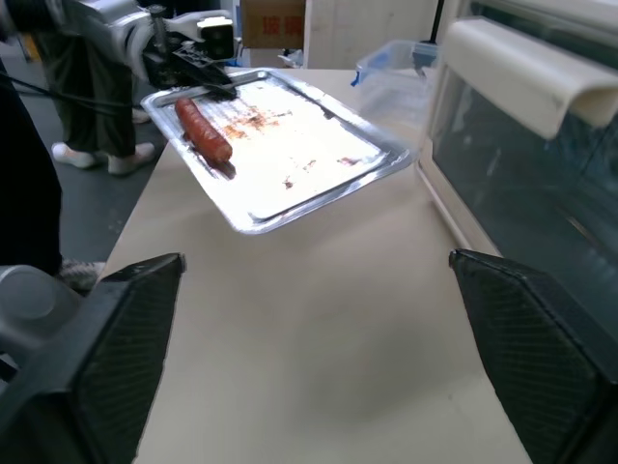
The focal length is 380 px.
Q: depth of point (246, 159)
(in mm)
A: About 300 millimetres from the camera.
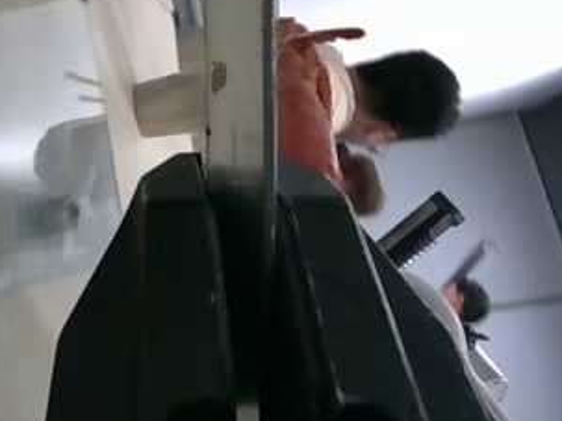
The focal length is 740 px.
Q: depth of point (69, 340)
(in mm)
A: About 66 millimetres from the camera.
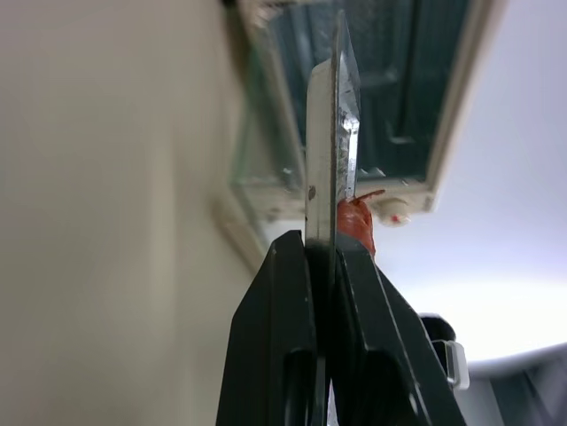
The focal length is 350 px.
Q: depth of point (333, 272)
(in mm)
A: About 72 millimetres from the camera.
